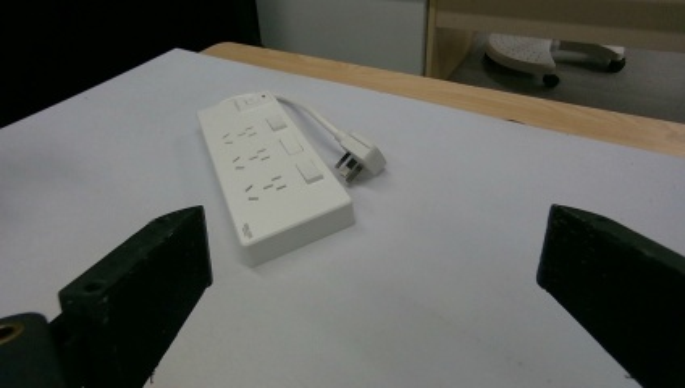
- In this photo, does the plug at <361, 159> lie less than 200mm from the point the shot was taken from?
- no
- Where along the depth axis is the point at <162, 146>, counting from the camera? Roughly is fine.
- 384mm
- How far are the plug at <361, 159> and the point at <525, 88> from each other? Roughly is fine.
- 1582mm
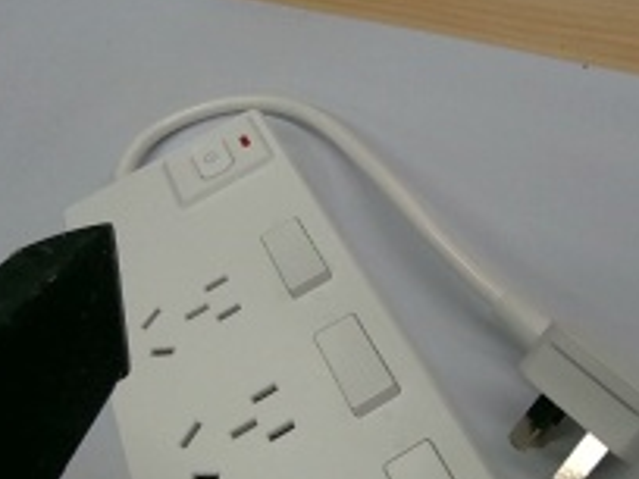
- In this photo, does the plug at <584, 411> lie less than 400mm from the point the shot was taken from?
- yes
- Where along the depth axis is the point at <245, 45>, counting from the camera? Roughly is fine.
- 337mm
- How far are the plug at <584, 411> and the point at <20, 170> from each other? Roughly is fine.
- 275mm
